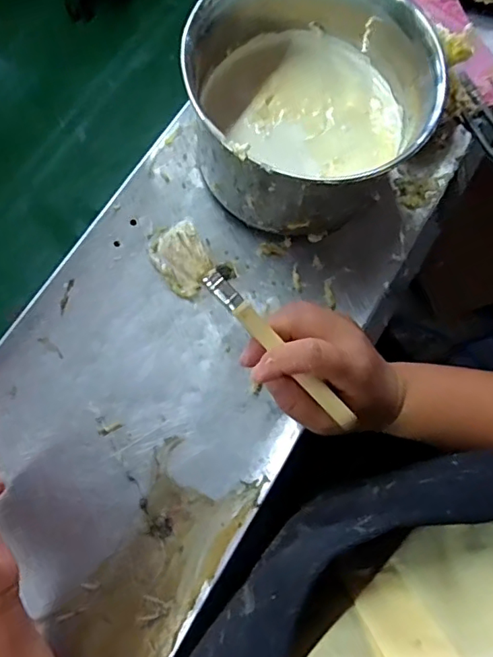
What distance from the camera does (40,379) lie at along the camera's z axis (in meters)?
0.394

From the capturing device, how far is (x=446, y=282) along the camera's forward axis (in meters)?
1.183

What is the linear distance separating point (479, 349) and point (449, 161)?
83.4 cm

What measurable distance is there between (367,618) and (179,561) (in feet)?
0.572

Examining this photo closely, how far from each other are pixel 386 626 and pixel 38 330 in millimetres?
304

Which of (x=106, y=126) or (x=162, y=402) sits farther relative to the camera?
(x=106, y=126)

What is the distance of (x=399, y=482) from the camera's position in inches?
11.44

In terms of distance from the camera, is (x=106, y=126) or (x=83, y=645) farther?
(x=106, y=126)

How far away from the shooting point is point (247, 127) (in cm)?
40.8

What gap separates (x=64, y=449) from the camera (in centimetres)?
38.9

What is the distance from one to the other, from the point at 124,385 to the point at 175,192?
0.541ft

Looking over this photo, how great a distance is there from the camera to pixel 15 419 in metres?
0.387

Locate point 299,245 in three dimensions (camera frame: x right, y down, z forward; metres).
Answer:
(0.044, -0.069, 0.437)

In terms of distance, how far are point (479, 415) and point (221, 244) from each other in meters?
0.235

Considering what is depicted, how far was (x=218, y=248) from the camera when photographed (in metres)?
0.436

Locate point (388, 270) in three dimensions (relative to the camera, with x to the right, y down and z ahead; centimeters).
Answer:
(11.5, -4.7, 42.5)

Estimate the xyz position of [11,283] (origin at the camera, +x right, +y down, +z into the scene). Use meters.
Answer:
(-0.215, -0.041, 0.483)

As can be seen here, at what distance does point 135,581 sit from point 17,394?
0.158 meters

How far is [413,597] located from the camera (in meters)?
0.232

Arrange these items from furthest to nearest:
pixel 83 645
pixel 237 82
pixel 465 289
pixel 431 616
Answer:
1. pixel 465 289
2. pixel 237 82
3. pixel 83 645
4. pixel 431 616

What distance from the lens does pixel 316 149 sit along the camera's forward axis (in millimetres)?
408

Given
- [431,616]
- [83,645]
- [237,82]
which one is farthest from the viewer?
[237,82]
